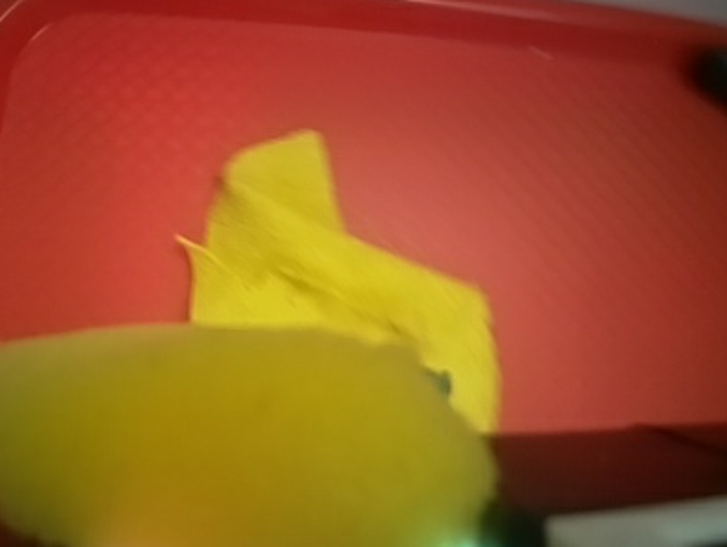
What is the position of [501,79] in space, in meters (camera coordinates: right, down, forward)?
(0.066, -0.092, 0.293)

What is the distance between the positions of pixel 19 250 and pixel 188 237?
0.07 metres

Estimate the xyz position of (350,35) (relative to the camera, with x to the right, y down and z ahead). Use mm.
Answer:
(-5, -111, 282)

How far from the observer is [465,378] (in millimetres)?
265

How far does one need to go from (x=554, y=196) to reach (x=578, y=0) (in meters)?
0.10

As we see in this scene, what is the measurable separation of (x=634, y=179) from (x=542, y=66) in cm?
6.9

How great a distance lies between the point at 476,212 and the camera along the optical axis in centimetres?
28.1

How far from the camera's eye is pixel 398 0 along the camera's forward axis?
276mm

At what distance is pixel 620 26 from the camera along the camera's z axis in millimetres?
298

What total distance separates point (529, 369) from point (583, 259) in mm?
57

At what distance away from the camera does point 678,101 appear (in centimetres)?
30.7

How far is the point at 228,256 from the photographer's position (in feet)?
0.83

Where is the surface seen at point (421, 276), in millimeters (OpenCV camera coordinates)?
(25, 1, 267)

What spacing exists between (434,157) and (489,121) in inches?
1.27

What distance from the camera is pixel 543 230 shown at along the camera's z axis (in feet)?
0.94

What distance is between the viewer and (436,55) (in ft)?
0.95

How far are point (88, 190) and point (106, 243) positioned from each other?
0.083 feet

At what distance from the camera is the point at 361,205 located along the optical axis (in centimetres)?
27.1
